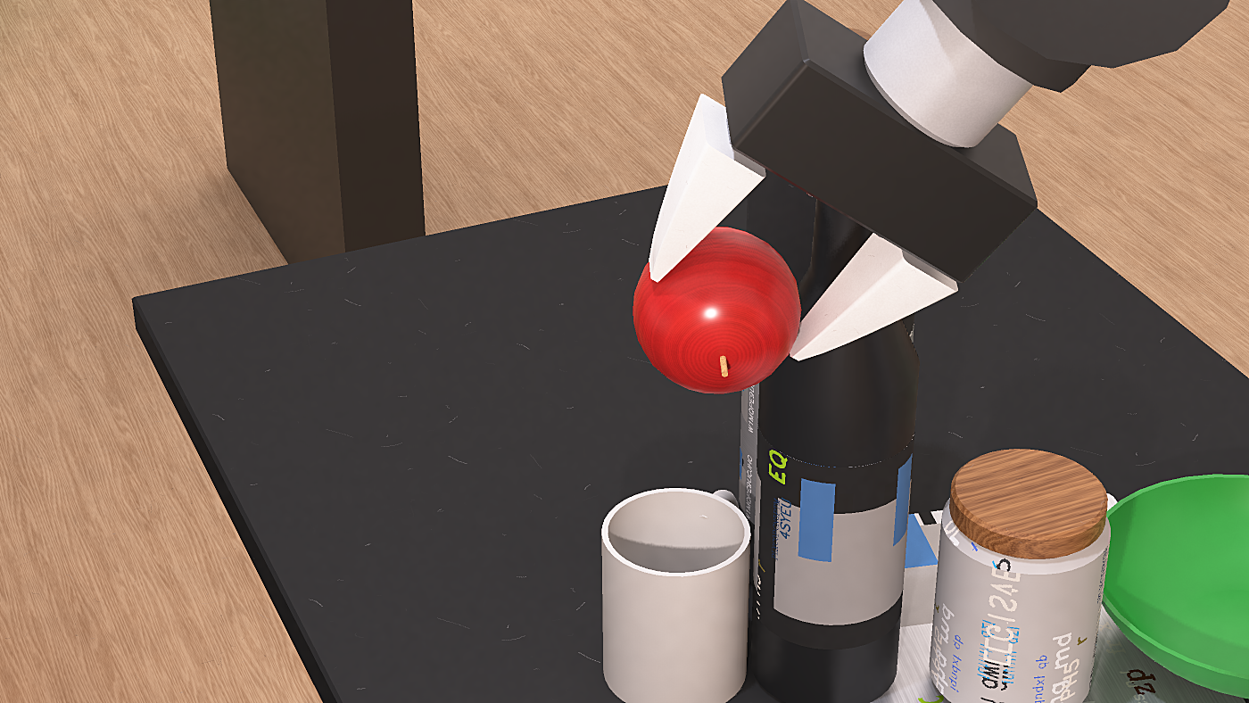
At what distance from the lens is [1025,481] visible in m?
1.14

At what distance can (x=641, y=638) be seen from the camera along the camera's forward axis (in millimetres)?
1153

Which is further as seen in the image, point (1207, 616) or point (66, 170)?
point (66, 170)

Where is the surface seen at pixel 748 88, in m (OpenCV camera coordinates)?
(0.046, -0.097, 0.859)

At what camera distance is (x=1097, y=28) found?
2.590ft

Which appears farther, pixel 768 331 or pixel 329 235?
pixel 329 235

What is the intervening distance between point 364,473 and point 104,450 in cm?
163.2

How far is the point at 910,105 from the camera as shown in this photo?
2.762ft

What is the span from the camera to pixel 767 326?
0.91 m

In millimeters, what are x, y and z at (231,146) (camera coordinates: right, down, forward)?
(-591, -308, 3486)

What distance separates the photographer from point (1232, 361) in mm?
3075

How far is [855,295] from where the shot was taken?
35.97 inches

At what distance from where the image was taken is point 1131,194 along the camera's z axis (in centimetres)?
347.7

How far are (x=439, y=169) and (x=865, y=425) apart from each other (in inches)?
99.27

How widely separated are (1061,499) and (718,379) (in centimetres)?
27.6

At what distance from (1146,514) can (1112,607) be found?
0.10m

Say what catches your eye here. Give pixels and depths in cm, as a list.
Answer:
- bottle (833,501): 110.4 cm
